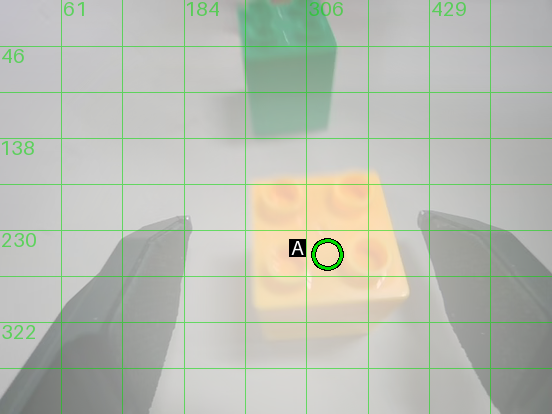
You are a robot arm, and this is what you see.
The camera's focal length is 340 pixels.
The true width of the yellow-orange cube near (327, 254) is 3 cm.
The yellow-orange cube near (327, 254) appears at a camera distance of 8 cm.
